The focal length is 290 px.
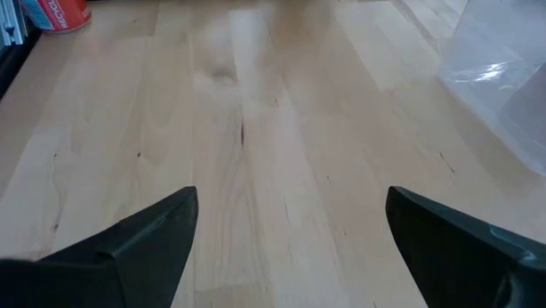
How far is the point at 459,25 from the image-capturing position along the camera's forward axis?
0.273 m

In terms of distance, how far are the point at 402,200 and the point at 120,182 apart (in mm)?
205

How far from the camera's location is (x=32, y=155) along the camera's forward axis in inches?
9.33

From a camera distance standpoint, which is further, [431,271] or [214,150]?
[214,150]

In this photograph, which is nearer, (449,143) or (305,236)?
(305,236)

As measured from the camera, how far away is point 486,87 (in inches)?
10.47

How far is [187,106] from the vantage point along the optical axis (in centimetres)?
27.7

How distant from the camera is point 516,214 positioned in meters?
0.214

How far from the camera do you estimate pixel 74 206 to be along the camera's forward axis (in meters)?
0.208

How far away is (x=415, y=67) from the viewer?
32.3cm

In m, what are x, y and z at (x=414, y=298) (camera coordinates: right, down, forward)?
(0.087, 0.089, 0.176)

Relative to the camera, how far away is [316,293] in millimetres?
177

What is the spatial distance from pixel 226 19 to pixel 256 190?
0.267 metres

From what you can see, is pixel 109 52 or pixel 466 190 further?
pixel 109 52

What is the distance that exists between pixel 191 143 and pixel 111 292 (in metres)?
0.200

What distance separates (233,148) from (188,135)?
4.3 cm

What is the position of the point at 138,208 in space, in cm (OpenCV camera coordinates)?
(-9.9, 4.0, 20.9)

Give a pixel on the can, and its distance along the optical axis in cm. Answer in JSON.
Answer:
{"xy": [56, 8], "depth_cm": 32.4}
